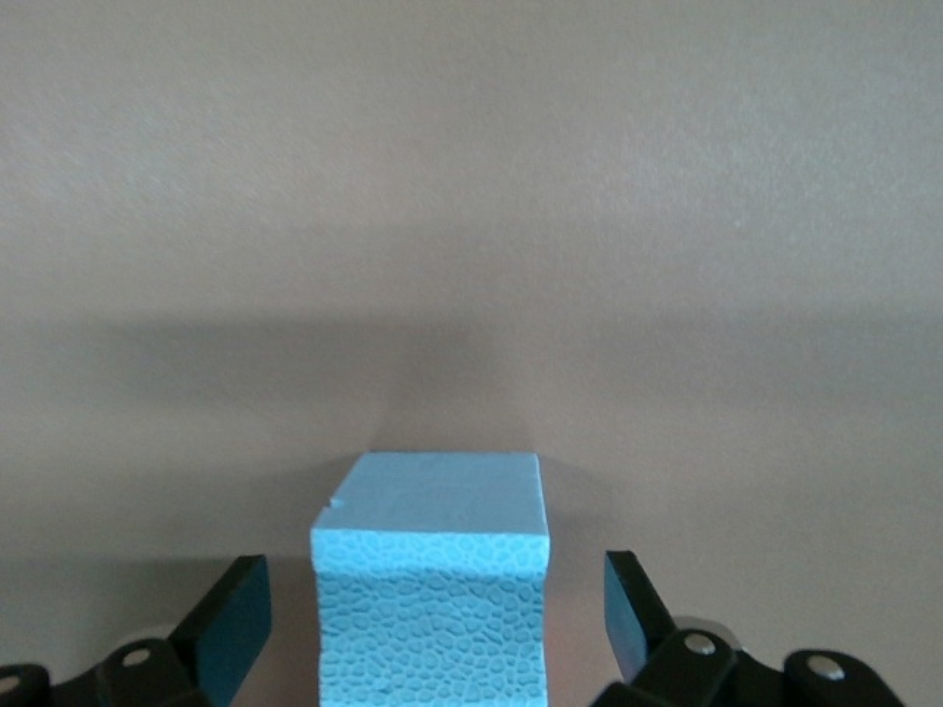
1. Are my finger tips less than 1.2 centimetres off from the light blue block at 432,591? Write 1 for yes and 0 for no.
0
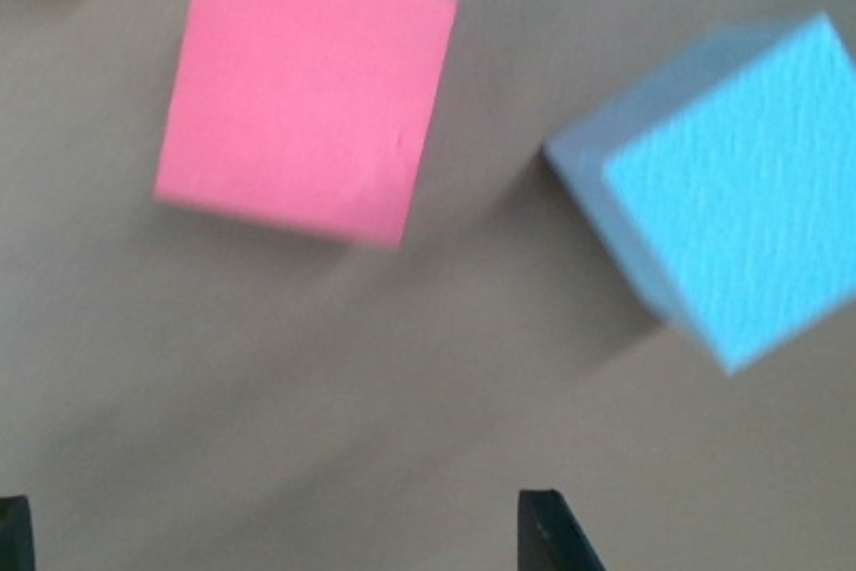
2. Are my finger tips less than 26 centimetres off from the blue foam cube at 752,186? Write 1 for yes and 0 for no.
1
